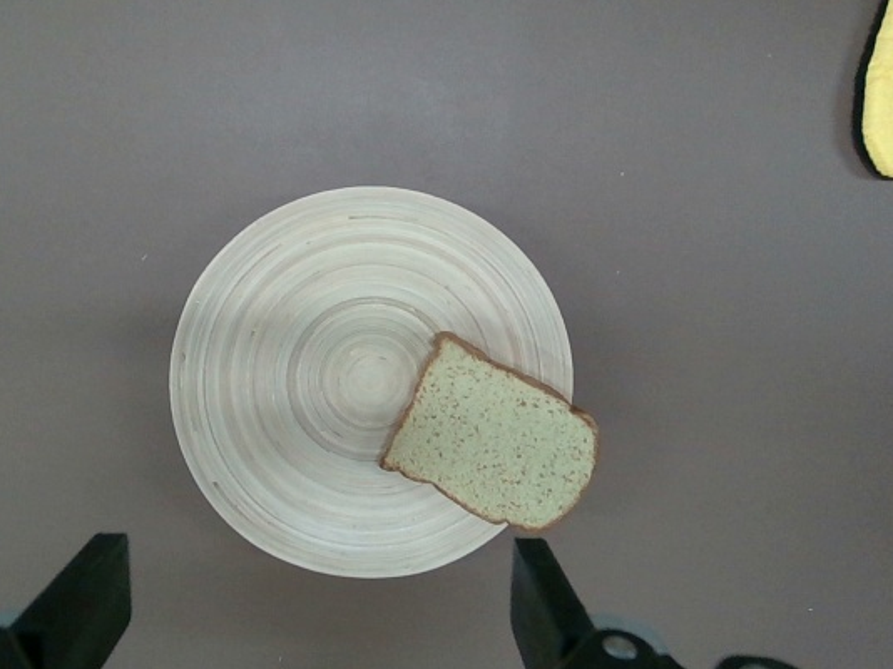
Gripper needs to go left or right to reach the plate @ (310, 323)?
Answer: Looks like left.
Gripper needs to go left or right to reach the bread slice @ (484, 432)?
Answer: Looks like right.
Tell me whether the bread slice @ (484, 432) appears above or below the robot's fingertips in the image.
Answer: In the image, the bread slice @ (484, 432) is above the robot's fingertips.
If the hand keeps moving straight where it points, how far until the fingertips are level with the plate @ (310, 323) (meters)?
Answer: Roughly 0.336 m.
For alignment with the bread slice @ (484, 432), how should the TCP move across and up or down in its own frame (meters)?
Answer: Move the gripper 0.098 m to the right and 0.059 m down.
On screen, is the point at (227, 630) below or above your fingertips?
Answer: The point at (227, 630) appears below the fingertips in the shot.
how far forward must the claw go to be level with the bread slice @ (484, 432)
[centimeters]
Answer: I'd say 31.0 cm.
